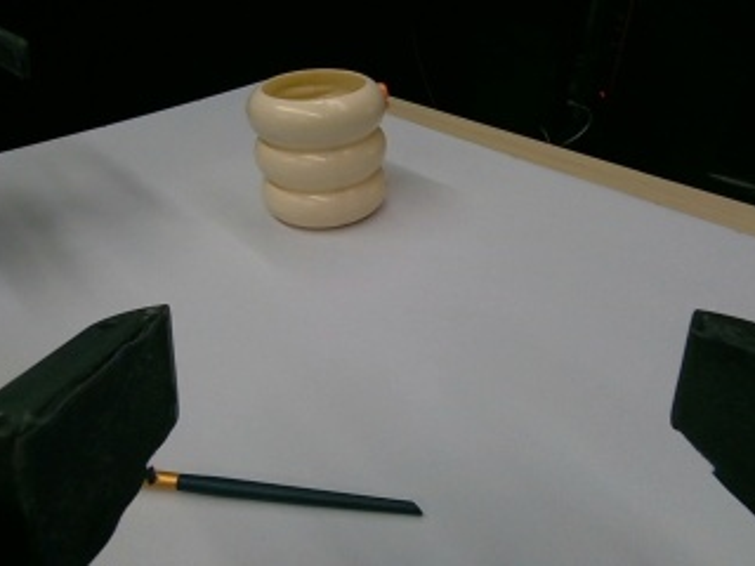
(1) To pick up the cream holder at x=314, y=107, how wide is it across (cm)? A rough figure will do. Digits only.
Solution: 10
